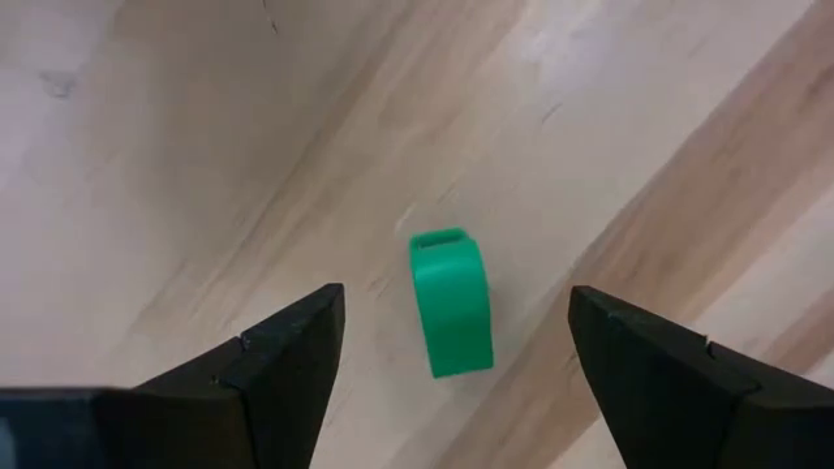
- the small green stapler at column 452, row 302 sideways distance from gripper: Left 0.2 cm.
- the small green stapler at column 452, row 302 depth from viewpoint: 10.3 cm.
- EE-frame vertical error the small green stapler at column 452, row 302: Up 0.6 cm.
